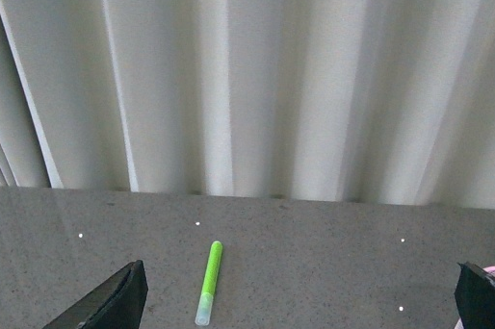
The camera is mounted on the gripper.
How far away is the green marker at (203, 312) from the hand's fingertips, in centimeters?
My estimate: 35.9 centimeters.
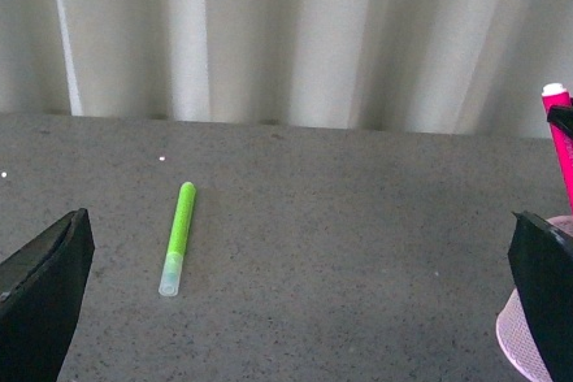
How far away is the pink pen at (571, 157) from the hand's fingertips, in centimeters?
My estimate: 27.2 centimeters.
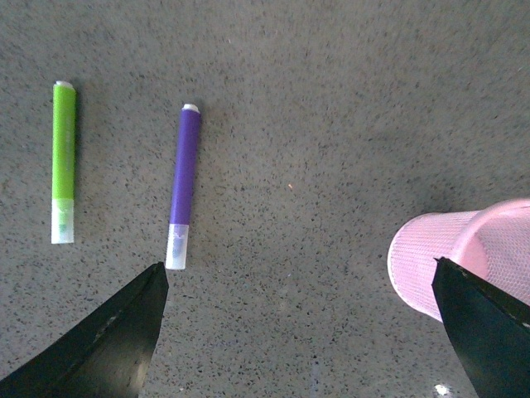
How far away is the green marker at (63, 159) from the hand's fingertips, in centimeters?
My estimate: 24.0 centimeters.
